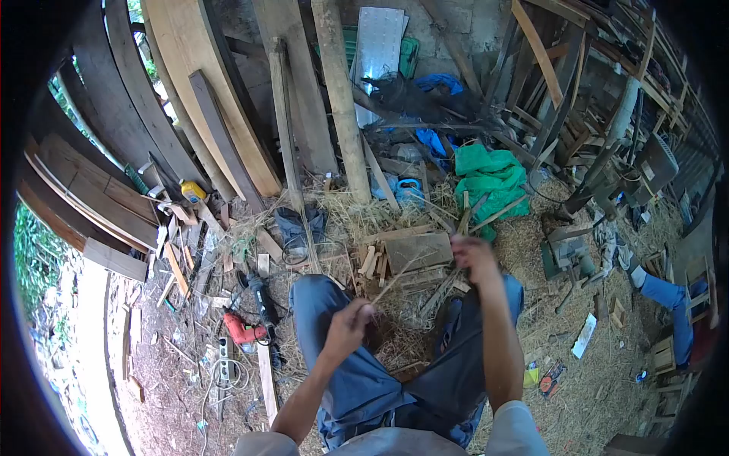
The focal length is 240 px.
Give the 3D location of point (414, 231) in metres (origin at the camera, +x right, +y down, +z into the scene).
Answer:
(0.140, -0.011, 0.800)

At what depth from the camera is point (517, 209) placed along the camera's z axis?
85.2 centimetres

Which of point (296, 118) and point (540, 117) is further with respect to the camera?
point (540, 117)

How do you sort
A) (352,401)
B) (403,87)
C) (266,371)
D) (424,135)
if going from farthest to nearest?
(424,135) > (403,87) > (266,371) > (352,401)

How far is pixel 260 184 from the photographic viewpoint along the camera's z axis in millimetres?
1067

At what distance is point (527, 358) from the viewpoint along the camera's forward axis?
2.346ft

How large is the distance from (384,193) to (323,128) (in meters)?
0.398

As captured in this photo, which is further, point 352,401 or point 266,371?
point 266,371

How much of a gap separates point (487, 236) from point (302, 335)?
783 mm

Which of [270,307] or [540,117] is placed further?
[540,117]

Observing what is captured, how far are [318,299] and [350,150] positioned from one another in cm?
58.4

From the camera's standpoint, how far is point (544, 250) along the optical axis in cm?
81.3

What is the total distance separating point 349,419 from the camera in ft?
1.224

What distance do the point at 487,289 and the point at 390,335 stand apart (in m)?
0.530

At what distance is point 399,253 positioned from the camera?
70.6 centimetres

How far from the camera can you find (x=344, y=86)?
0.663 m

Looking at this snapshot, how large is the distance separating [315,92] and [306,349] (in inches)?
34.54

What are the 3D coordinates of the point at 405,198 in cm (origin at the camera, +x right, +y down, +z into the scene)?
(13.2, -15.0, 96.5)

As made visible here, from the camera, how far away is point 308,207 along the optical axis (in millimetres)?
1026

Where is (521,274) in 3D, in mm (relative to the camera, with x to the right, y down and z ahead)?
(617, 165, 825)

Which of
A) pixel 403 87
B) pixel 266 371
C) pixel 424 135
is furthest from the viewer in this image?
pixel 424 135

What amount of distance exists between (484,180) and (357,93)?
0.702 metres

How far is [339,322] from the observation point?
0.369 meters
